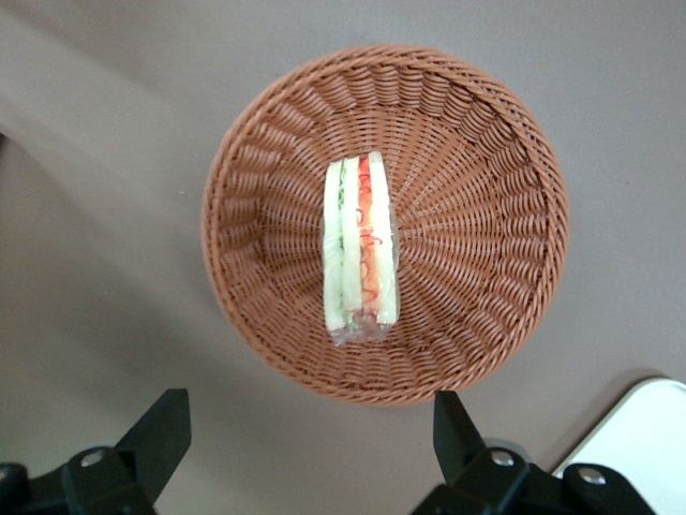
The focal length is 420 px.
Taking the pale triangular sandwich @ (x=361, y=244) as the closer one, how much farther is the round reddish-brown wicker basket @ (x=504, y=194)?
A) 5.7cm B) 3.0cm
A
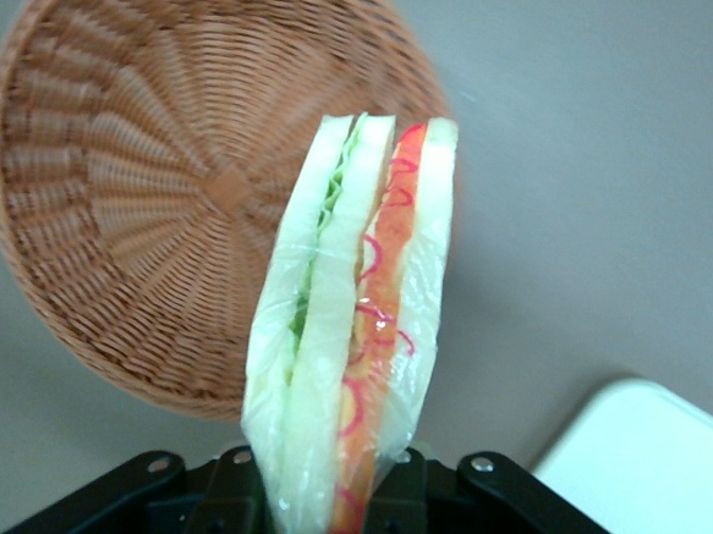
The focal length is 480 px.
Taking the sandwich @ (x=350, y=332) as the closer one, how much farther is the spot at (x=88, y=295)?
A) 22.4cm B) 104.0cm C) 48.2cm
A
